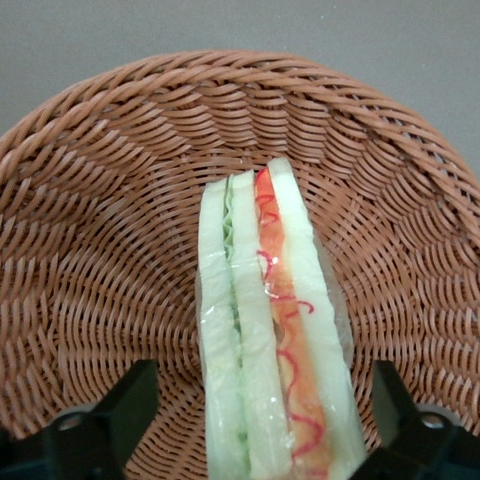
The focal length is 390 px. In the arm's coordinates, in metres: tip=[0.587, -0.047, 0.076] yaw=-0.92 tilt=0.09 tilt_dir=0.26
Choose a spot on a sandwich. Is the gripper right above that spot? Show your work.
Sandwich: at (269, 340)
Going straight down, the gripper lands at: (267, 369)
Offset right in the picture: about 0.002 m
Offset up in the picture: about 0.022 m
Picture right, in the arm's axes = (cos(yaw), sin(yaw)) = (cos(-0.92), sin(-0.92)) = (0.606, -0.796)
Picture up, in the arm's axes = (-sin(yaw), cos(yaw)) = (0.796, 0.606)
Move = offset right * picture right + offset up * picture up = 0.002 * (0.606, -0.796) + 0.022 * (0.796, 0.606) = (0.019, 0.012) m
Goal = tip + move = (0.587, -0.047) + (0.019, 0.012) = (0.606, -0.035) m
Distance to move = sqrt(0.019^2 + 0.012^2) = 0.022 m
Lined up (within 0.02 m)? 0.022 >= 0.02, so no
